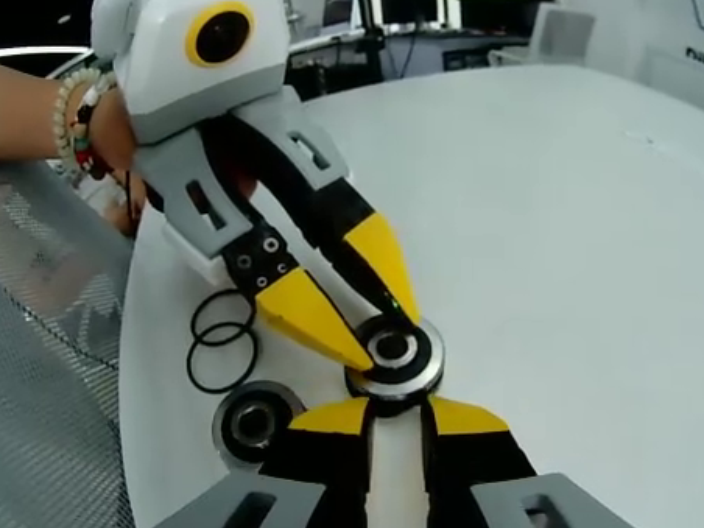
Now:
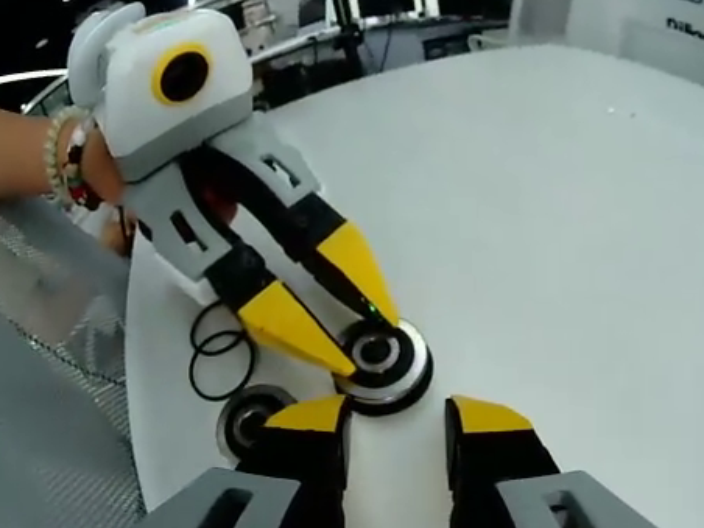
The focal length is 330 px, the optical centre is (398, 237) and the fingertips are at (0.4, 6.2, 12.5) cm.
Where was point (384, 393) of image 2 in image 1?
[398, 390]
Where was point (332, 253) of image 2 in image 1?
[359, 243]
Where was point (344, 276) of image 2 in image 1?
[370, 268]
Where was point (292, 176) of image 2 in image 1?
[319, 158]
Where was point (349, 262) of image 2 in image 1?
[376, 254]
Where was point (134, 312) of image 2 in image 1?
[134, 295]
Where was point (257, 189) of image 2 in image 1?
[283, 167]
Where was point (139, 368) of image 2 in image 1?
[134, 354]
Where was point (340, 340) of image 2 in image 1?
[358, 334]
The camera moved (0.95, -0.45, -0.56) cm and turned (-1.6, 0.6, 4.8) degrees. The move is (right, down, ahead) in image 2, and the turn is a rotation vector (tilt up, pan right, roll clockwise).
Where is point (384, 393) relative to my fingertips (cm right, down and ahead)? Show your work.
Same point in image 1: (398, 390)
Lens distortion: too large to triangulate
Estimated depth ≈ 11.9 cm
Right of the camera ≈ -0.5 cm
Down from the camera ≈ 6.1 cm
From the fingertips = (right, down, depth) − fingertips = (-0.5, 6.1, 11.9) − (0.4, 6.2, 12.5) = (-0.9, -0.1, -0.6) cm
Is that point where the fingertips would close? yes
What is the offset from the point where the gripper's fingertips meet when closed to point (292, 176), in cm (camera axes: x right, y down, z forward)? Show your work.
Same point in image 1: (319, 158)
Lens distortion: too large to triangulate
Estimated depth ≈ 14.6 cm
Right of the camera ≈ -4.9 cm
Down from the camera ≈ -2.8 cm
From the fingertips = (right, down, depth) − fingertips = (-4.9, -2.8, 14.6) − (0.4, 6.2, 12.5) = (-5.3, -9.0, 2.1) cm
Is that point where the fingertips would close? no
